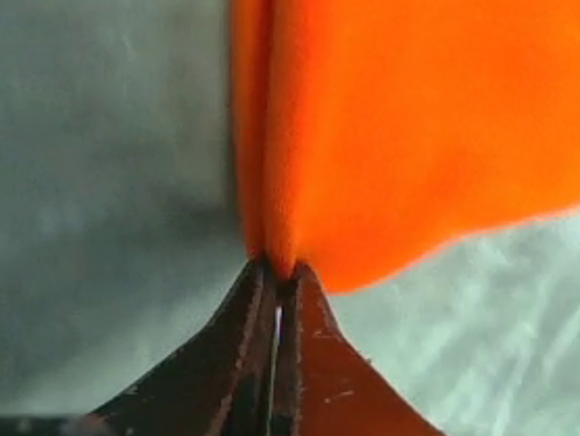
Quick sanity check: pixel (468, 332) more than 100 millimeters out from the camera? Return a boolean.
=> true
Which is more close to camera, pixel (526, 207) or pixel (51, 211)?
=> pixel (51, 211)
Which lies at a shorter distance from the camera: pixel (443, 309) or pixel (395, 416)?
=> pixel (395, 416)
At what distance from the camera does pixel (211, 374) appear (mm)? Leave out the unit.
=> 93
dist pixel (211, 374) to pixel (395, 416) (mm)? Leave out the unit.
=> 22
what depth is pixel (165, 255) at
Use mm. Leave out the unit.
=> 148
